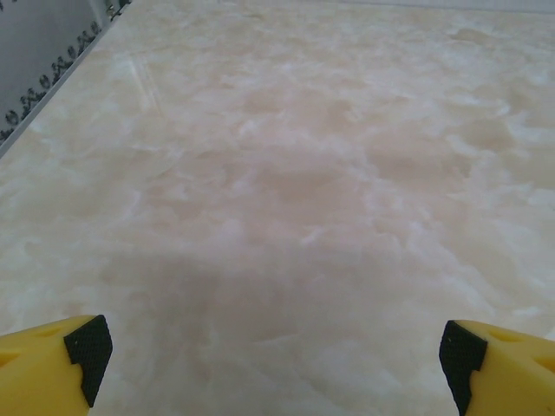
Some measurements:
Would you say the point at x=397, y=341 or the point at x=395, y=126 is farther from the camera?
My answer is the point at x=395, y=126.

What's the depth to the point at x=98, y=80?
It's roughly 301 millimetres from the lens.

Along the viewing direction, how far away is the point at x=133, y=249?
It's about 201 millimetres away.

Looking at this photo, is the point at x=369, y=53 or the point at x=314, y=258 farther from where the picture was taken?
The point at x=369, y=53, it's more distant.

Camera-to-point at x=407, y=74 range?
Close to 296 millimetres.

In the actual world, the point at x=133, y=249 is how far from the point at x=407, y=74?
Around 264 millimetres.

